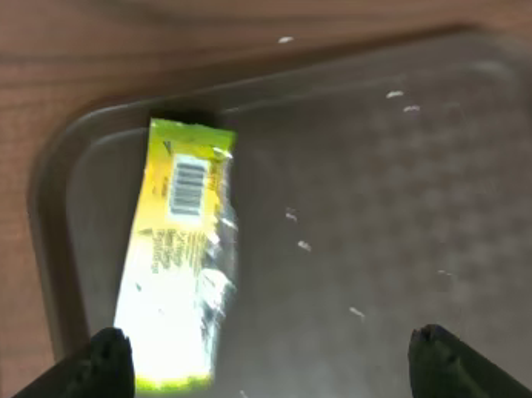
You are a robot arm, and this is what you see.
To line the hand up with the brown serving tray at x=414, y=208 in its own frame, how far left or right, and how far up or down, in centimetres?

right 8.4, then down 6.9

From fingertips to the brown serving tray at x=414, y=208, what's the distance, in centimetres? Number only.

20.8

